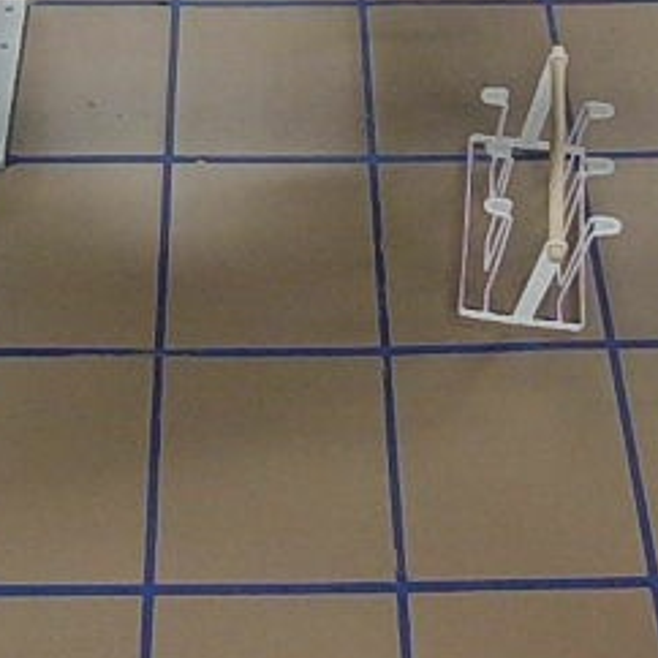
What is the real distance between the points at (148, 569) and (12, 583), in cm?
12.9
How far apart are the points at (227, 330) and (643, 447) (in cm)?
43.9
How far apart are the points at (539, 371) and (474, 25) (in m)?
0.461
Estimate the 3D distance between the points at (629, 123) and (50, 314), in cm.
71.1
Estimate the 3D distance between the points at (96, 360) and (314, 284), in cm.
24.7
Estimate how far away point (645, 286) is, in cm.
109.2
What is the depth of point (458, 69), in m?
1.240
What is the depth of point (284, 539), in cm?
96.6
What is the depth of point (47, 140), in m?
1.194
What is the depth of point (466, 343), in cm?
106.3
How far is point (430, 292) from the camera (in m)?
1.095
